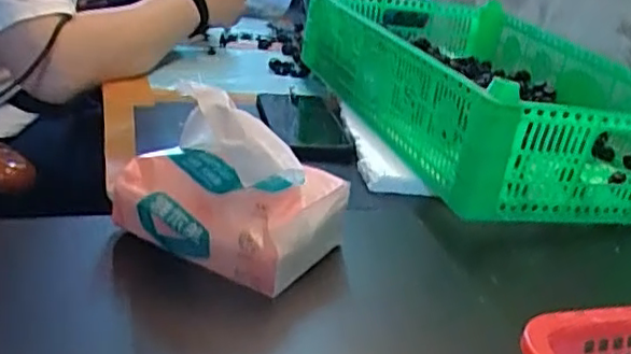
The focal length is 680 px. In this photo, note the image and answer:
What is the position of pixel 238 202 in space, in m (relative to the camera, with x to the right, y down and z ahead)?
(-0.049, 0.016, 0.441)

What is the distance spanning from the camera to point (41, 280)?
45.4cm

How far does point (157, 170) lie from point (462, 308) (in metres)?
0.224

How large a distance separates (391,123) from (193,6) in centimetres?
33.4

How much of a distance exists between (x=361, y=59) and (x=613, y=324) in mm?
503

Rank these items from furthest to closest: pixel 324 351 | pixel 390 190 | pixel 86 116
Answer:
pixel 86 116
pixel 390 190
pixel 324 351

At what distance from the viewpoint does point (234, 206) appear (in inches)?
17.35

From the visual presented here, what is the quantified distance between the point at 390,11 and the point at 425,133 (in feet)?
1.224

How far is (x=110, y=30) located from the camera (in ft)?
2.488

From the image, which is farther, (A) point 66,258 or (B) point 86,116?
(B) point 86,116

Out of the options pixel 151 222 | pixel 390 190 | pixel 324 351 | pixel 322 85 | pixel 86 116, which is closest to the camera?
pixel 324 351

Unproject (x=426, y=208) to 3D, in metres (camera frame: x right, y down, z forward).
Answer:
(0.095, 0.027, 0.580)

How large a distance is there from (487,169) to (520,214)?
57 mm

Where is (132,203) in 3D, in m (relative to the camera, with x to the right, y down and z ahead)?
(-0.120, 0.018, 0.460)

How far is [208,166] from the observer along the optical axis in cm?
46.5

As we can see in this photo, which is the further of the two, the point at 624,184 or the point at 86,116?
the point at 86,116

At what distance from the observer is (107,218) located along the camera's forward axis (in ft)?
1.584

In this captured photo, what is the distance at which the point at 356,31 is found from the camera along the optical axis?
0.776 m

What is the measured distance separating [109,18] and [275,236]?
429mm

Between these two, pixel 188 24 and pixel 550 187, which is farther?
pixel 188 24

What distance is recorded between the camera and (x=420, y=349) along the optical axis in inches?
16.26

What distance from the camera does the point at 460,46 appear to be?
99.9cm

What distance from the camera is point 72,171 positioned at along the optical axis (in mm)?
1052
